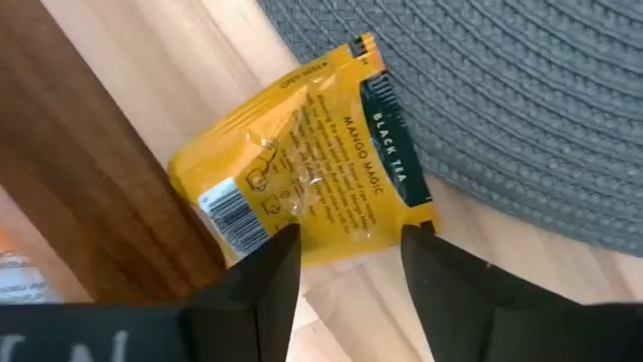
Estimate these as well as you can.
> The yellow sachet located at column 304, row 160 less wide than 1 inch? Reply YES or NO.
NO.
